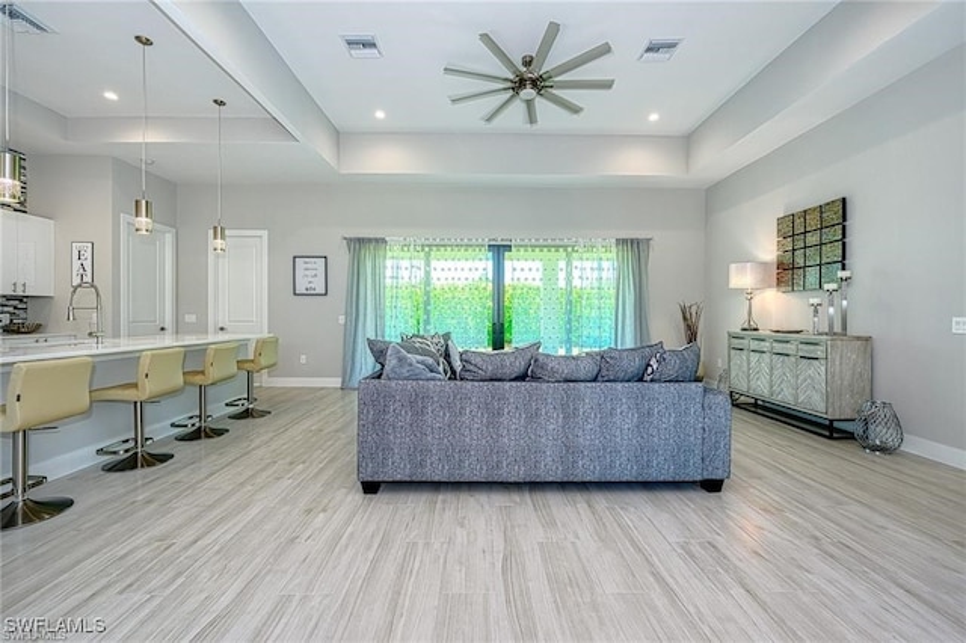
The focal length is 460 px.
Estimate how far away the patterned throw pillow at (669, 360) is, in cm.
294.1
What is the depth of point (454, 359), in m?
4.070
